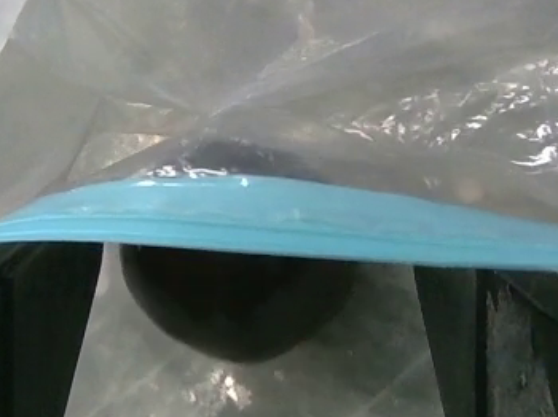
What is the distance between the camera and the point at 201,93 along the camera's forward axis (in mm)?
226

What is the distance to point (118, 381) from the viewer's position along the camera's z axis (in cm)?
22.8

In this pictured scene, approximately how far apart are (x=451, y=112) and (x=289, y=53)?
6.3 centimetres

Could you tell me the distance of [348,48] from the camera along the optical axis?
7.96 inches

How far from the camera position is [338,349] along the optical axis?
18.6 centimetres

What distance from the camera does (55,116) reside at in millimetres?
243

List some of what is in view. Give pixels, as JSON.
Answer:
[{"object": "blue zip strip", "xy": [396, 226]}]

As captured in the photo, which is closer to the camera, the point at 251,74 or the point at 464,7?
the point at 464,7

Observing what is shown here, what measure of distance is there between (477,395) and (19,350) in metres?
0.07

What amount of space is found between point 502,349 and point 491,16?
4.72 inches

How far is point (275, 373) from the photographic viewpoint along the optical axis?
0.643 feet

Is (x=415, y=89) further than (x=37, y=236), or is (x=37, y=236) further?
(x=415, y=89)

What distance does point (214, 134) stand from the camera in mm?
212

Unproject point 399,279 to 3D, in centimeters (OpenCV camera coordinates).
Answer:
(3.4, 2.0, 18.1)

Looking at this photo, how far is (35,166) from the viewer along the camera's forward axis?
0.24 metres

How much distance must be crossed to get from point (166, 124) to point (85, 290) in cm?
10.2

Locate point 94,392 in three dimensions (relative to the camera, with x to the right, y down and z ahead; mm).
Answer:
(-66, 66, 233)

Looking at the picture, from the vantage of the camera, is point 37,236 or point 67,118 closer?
point 37,236
